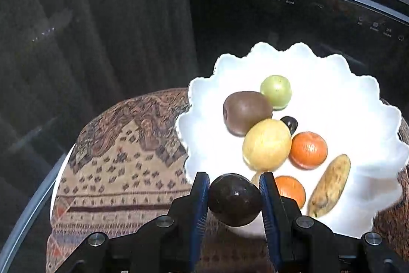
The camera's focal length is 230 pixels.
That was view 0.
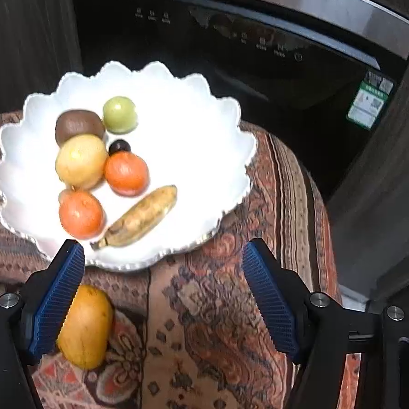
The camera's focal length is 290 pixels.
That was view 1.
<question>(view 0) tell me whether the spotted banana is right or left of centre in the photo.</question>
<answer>right</answer>
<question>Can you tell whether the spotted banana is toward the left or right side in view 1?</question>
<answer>left</answer>
